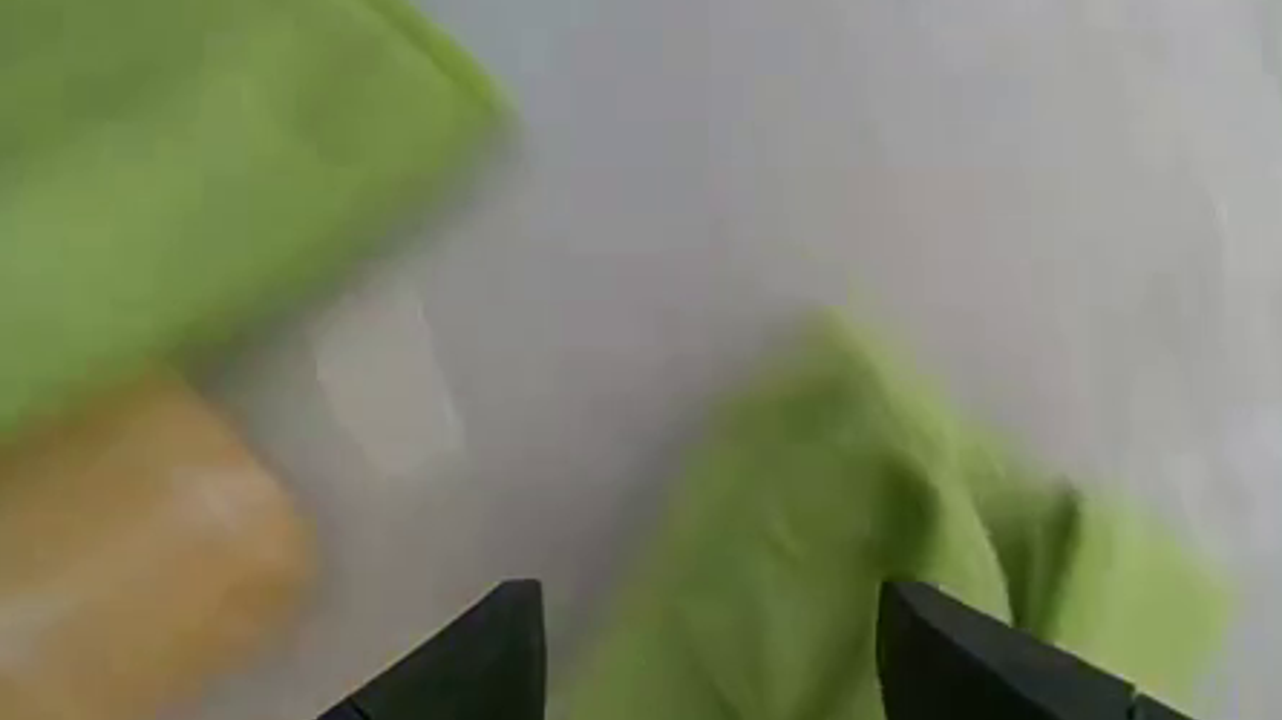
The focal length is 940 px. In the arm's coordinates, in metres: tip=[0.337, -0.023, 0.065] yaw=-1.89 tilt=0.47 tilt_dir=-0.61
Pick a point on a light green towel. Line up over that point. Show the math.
Light green towel: at (848, 660)
Spot straight below the gripper: (646, 591)
Gap right in the image ≈ 0.030 m
Gap up in the image ≈ -0.010 m
Image right, in the arm's axes = (cos(yaw), sin(yaw)) = (cos(-1.89), sin(-1.89)) = (-0.314, -0.949)
Image up, in the arm's axes = (-sin(yaw), cos(yaw)) = (0.949, -0.314)
Move = gap right × image right + gap up × image up = 0.030 × (-0.314, -0.949) + (-0.010) × (0.949, -0.314) = (-0.019, -0.025) m
New position = tip + move = (0.337, -0.023) + (-0.019, -0.025) = (0.318, -0.048) m
Length of the move = √((-0.019)² + (-0.025)²) = 0.031 m
Lined up already (within 0.02 m)? 0.031 ≥ 0.02, so no
